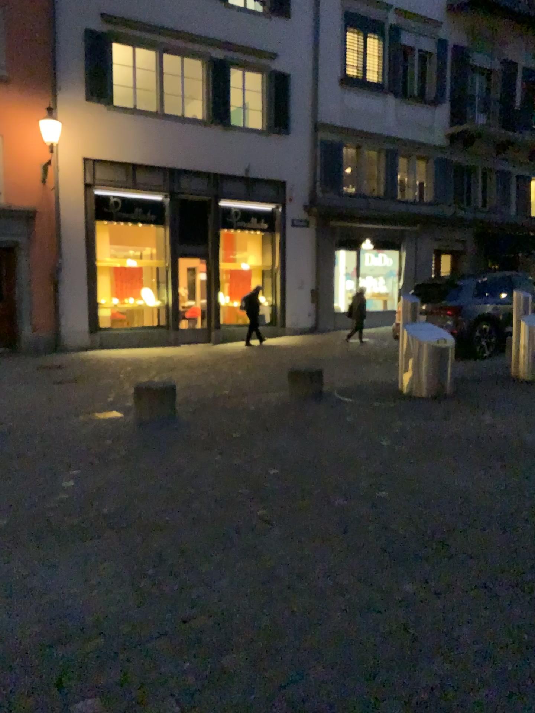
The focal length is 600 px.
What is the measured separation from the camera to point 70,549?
3234 millimetres

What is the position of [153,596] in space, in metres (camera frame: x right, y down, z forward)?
(-0.51, 1.11, 2.68)

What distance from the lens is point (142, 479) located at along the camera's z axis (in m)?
4.54

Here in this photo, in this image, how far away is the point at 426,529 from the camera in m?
3.37

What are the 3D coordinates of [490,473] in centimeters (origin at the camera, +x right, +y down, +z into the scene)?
(162, 90, 431)

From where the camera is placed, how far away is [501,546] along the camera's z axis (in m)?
3.12

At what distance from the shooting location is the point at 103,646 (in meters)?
2.29

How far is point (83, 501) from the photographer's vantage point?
159 inches

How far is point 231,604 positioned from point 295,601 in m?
0.28

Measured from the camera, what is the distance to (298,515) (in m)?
3.68

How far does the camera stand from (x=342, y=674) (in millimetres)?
2080

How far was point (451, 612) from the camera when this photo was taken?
2.47 metres

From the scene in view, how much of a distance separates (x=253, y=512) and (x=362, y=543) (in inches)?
31.9

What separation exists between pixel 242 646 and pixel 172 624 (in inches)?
13.3

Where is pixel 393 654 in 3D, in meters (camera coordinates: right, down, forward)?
(0.46, 1.12, 2.19)
